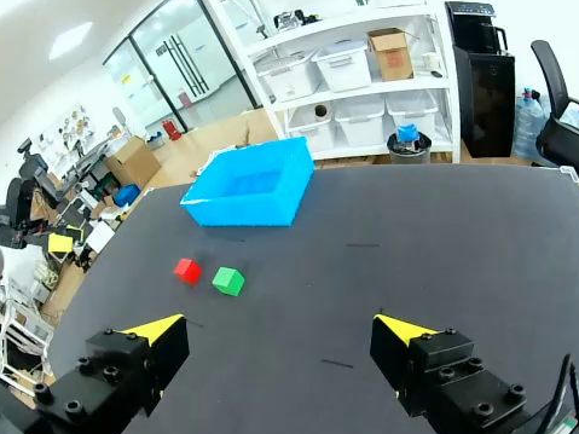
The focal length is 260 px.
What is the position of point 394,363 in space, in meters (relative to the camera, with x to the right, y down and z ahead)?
(0.040, 0.055, 0.079)

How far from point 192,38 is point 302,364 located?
409.8 centimetres

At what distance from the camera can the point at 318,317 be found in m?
0.284

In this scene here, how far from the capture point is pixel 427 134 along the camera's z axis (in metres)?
1.282

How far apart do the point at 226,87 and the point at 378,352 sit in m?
3.994

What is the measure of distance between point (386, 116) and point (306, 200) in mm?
1239

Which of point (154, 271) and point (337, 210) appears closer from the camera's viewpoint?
point (337, 210)

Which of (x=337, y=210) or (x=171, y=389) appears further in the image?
(x=337, y=210)

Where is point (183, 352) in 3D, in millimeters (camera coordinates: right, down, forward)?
(-48, 61, 97)

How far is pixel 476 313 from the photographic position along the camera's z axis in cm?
20.6

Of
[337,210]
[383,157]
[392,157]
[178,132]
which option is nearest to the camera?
[337,210]

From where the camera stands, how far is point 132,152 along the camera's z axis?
9.307ft

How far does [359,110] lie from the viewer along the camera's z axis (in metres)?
1.460

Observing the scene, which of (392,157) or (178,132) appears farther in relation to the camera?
(178,132)

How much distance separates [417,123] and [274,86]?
850 millimetres

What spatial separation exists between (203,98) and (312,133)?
287.1 centimetres

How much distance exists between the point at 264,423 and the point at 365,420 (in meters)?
0.109

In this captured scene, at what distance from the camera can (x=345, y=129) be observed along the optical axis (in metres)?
1.474

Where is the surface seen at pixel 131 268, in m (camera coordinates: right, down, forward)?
(-0.373, 0.118, 0.511)

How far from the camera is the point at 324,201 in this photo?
1.400 feet

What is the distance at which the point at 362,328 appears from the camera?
25.4 cm

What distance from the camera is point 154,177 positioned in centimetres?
308.4

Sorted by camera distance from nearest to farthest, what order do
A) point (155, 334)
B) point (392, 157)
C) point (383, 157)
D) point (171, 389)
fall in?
point (155, 334)
point (171, 389)
point (392, 157)
point (383, 157)
